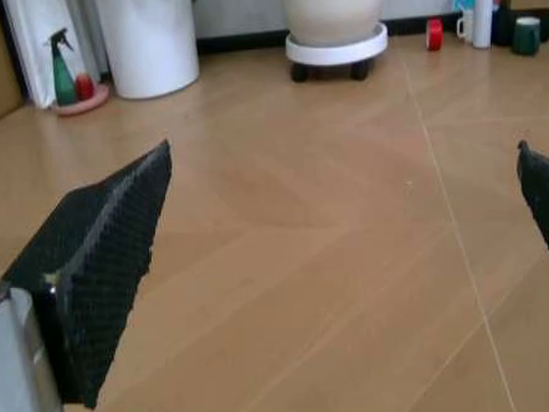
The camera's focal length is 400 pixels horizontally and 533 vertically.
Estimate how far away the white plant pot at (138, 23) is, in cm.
149.5
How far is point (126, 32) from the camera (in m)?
1.506
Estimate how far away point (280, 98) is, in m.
1.428
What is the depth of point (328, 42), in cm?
143.2
